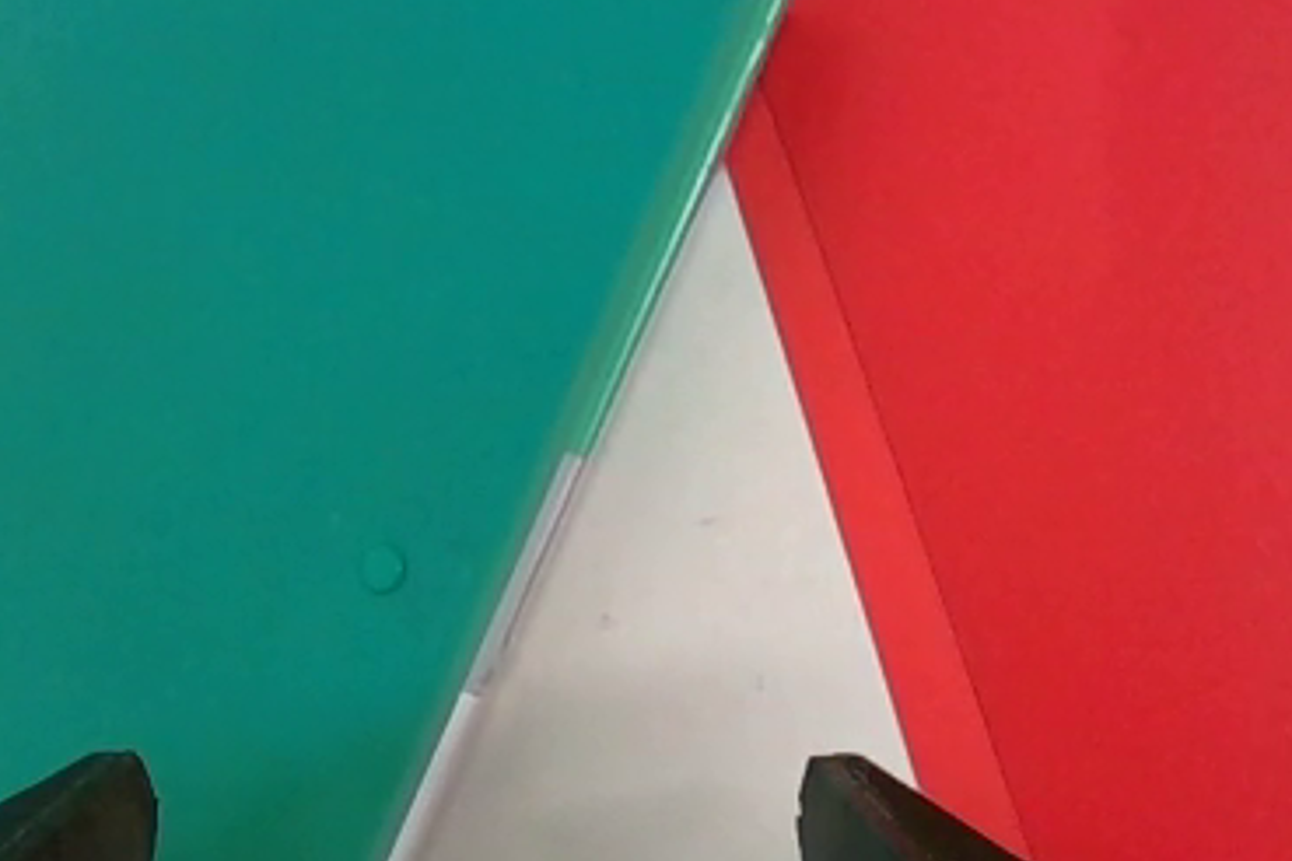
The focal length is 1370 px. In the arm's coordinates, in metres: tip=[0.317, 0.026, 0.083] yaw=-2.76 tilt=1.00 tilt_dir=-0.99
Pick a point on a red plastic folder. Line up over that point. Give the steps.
Red plastic folder: at (1188, 145)
Spot straight below the gripper: (649, 770)
Offset right in the image ≈ 0.087 m
Offset up in the image ≈ 0.094 m
Image right, in the arm's axes = (cos(yaw), sin(yaw)) = (cos(-2.76), sin(-2.76)) = (-0.928, -0.372)
Image up, in the arm's axes = (-sin(yaw), cos(yaw)) = (0.372, -0.928)
Move = offset right × image right + offset up × image up = 0.087 × (-0.928, -0.372) + 0.094 × (0.372, -0.928) = (-0.046, -0.120) m
New position = tip + move = (0.317, 0.026) + (-0.046, -0.120) = (0.271, -0.094) m
Distance to move = √((-0.046)² + (-0.120)²) = 0.129 m
Lined up to begin with (within 0.02 m)? 0.129 ≥ 0.02, so no
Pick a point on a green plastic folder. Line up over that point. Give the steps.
Green plastic folder: at (159, 197)
Spot straight below the gripper: (649, 770)
Offset right in the image ≈ -0.083 m
Offset up in the image ≈ 0.103 m
Image right, in the arm's axes = (cos(yaw), sin(yaw)) = (cos(-2.76), sin(-2.76)) = (-0.928, -0.372)
Image up, in the arm's axes = (-sin(yaw), cos(yaw)) = (0.372, -0.928)
Move = offset right × image right + offset up × image up = -0.083 × (-0.928, -0.372) + 0.103 × (0.372, -0.928) = (0.115, -0.065) m
New position = tip + move = (0.317, 0.026) + (0.115, -0.065) = (0.432, -0.039) m
Distance to move = √(0.115² + (-0.065)²) = 0.132 m
Lined up to begin with (within 0.02 m)? 0.132 ≥ 0.02, so no
